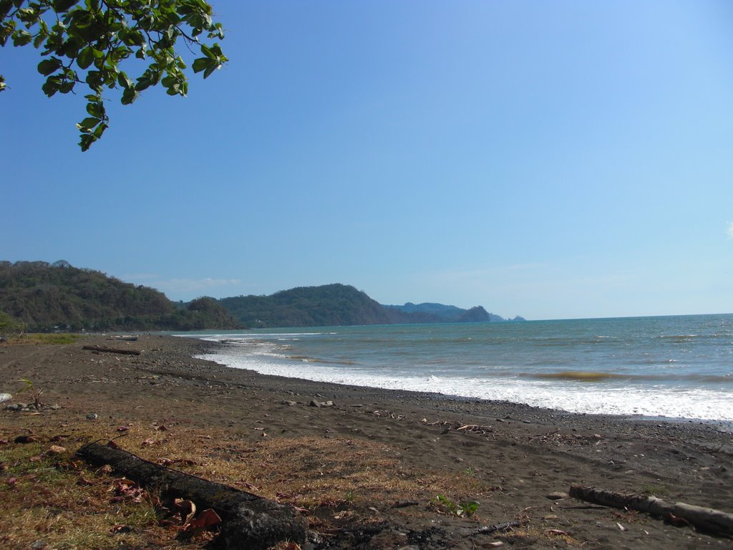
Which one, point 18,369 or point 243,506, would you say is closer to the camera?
point 243,506

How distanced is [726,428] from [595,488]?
5540 millimetres

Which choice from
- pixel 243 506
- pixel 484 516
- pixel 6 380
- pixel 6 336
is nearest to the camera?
pixel 243 506

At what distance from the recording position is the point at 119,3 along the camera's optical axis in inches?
131

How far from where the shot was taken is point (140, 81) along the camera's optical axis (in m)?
3.48

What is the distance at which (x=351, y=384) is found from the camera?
51.2 ft

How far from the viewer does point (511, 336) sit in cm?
5462

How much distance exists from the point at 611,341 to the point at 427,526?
1541 inches

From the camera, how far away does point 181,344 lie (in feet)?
132

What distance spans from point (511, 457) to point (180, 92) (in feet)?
18.3

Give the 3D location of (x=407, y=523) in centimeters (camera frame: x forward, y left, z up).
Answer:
(348, -29, -172)

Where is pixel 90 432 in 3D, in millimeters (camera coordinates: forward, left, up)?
(5336, 2930, -1676)

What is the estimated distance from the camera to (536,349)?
30.6m

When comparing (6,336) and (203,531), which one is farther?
(6,336)

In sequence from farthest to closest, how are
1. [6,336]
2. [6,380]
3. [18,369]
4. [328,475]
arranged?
1. [6,336]
2. [18,369]
3. [6,380]
4. [328,475]

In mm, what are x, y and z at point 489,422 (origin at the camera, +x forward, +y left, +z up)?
(9102, -2237, -2664)

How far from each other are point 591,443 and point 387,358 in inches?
765

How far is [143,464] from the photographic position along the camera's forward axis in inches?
157

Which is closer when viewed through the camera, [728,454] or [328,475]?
[328,475]

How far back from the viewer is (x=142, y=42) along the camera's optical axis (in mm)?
3488

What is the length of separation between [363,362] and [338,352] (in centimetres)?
788

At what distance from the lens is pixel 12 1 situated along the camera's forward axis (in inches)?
120

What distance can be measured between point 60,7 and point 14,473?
3439 millimetres
